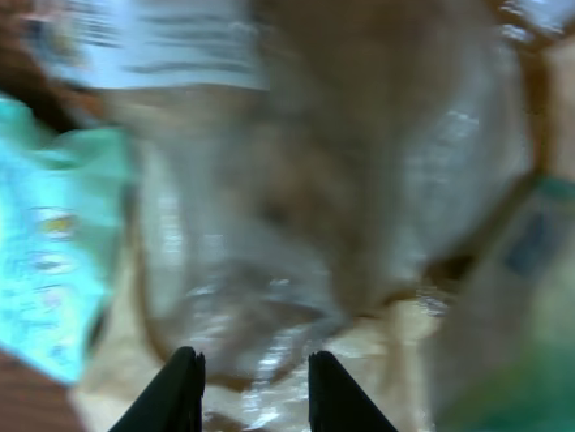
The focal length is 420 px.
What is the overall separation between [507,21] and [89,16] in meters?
0.089

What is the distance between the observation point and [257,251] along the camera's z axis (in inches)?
4.64

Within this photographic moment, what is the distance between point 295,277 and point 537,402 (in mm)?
60

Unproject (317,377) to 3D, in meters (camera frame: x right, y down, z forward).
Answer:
(0.006, 0.032, 0.085)

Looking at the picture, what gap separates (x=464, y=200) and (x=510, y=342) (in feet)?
0.111

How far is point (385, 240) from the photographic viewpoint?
110 millimetres

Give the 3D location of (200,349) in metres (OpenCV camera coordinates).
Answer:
(-0.027, 0.041, 0.128)

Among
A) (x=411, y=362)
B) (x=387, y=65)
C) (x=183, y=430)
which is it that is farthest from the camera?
(x=411, y=362)

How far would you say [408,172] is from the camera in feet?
0.336

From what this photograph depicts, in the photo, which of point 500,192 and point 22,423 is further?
point 22,423

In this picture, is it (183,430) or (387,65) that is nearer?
(183,430)

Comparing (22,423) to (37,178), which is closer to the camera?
(37,178)

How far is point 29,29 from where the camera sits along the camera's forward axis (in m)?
0.133

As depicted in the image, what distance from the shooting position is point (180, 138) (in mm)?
111

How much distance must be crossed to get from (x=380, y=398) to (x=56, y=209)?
0.347 ft

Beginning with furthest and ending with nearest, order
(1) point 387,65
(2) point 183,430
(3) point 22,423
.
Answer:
(3) point 22,423 → (1) point 387,65 → (2) point 183,430

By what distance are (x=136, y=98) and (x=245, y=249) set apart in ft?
0.162

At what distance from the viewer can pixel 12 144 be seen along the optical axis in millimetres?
106

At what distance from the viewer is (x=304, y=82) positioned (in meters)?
0.099

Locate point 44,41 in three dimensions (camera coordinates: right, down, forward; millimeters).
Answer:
(-63, -45, 106)

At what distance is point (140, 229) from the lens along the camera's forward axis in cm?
13.2

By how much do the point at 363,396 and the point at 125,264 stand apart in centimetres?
9.5

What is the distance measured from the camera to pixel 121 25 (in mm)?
85
